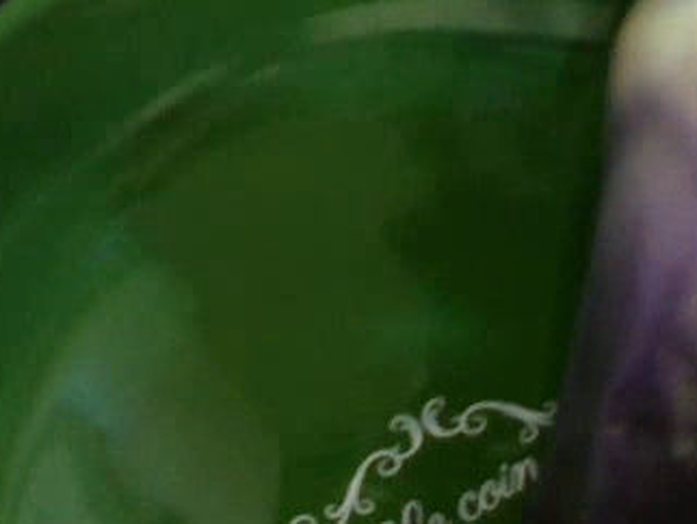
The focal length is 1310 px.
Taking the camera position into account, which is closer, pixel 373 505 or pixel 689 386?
pixel 689 386

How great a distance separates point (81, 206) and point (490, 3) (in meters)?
0.067

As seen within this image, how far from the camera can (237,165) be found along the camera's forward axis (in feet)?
0.655

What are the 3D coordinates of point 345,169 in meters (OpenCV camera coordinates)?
(0.000, -0.014, 0.199)

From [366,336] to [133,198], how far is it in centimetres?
4.1

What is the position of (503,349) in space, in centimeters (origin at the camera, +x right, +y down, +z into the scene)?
(2.4, 1.4, 20.1)

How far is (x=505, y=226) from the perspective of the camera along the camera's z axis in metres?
0.198

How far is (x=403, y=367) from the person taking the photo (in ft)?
0.664

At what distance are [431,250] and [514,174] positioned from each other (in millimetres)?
17

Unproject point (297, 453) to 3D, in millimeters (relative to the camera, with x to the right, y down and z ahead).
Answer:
(-8, 30, 205)

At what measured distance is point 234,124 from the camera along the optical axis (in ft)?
0.649

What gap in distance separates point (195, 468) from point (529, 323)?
0.188 feet

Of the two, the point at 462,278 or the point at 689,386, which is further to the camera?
the point at 462,278

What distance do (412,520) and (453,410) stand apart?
0.76 inches

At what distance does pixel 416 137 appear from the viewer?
7.77 inches

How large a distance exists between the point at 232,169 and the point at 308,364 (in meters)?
0.032

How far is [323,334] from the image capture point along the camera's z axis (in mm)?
202

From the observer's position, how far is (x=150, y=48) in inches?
7.32

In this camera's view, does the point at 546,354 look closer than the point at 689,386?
No

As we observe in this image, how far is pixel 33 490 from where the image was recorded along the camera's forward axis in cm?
20.8

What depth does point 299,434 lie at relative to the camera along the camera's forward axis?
205 mm
